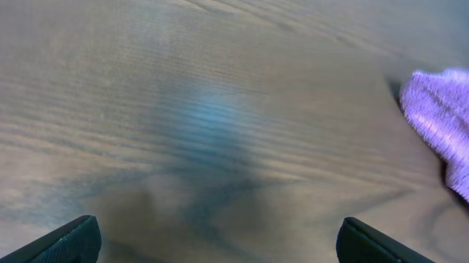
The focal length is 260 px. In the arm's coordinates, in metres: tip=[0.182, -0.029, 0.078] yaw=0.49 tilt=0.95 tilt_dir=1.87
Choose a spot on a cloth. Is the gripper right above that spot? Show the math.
Cloth: pixel (435, 93)
Where the gripper would land: (178, 248)
Error right in the image ≈ 0.260 m
Error up in the image ≈ 0.158 m
Image right, in the arm's axes = (cos(yaw), sin(yaw)) = (cos(0.49), sin(0.49)) = (0.882, 0.471)
Image up, in the arm's axes = (-sin(yaw), cos(yaw)) = (-0.471, 0.882)
Move = error right × image right + error up × image up = 0.260 × (0.882, 0.471) + 0.158 × (-0.471, 0.882) = (0.155, 0.262) m
Goal = tip + move = (0.182, -0.029) + (0.155, 0.262) = (0.337, 0.233) m
Length of the move = √(0.155² + 0.262²) = 0.304 m
Lined up (within 0.02 m)? 0.304 ≥ 0.02, so no
